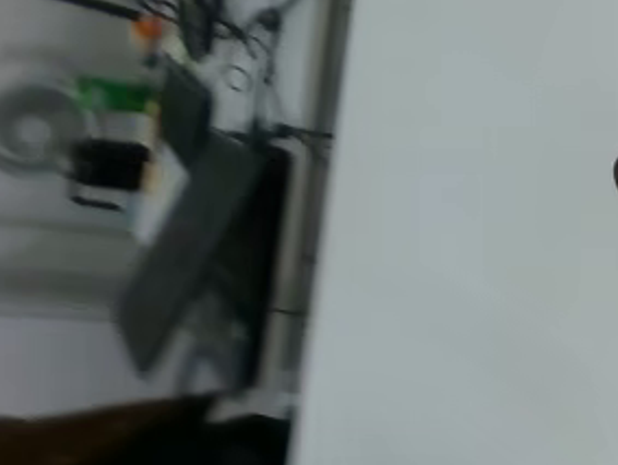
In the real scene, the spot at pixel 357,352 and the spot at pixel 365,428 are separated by 0.05m, point to point.
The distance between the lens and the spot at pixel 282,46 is 1.37m.
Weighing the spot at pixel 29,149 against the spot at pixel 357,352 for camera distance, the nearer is the spot at pixel 357,352.
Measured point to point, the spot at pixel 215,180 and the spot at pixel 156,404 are 1.11m apart.
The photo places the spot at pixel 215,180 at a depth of 1.40m.
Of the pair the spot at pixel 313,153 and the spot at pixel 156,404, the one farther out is the spot at pixel 156,404.
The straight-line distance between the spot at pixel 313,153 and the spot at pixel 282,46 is 0.15m.
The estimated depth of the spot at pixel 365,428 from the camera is 0.73m.
